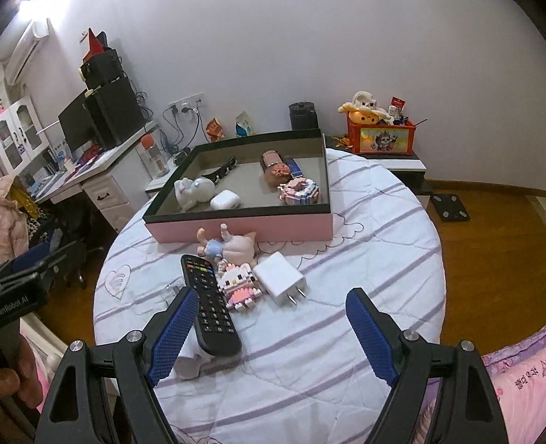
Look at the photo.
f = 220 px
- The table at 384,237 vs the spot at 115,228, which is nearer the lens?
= table at 384,237
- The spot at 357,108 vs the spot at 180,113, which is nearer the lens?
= spot at 357,108
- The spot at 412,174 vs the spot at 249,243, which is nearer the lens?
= spot at 249,243
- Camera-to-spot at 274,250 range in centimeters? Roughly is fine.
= 29
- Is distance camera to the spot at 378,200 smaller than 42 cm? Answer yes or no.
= yes
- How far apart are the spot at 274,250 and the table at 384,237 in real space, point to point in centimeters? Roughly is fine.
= 14
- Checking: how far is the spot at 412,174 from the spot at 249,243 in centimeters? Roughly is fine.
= 96
